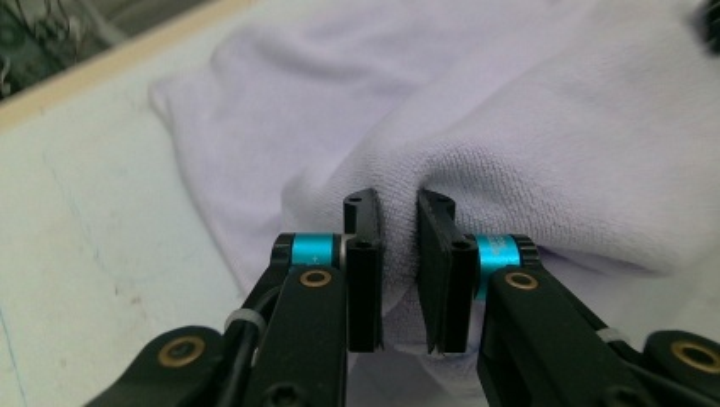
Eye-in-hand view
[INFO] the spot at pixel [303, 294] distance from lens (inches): 2.6
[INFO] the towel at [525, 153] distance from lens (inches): 4.4
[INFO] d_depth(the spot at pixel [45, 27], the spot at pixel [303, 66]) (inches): 51.5
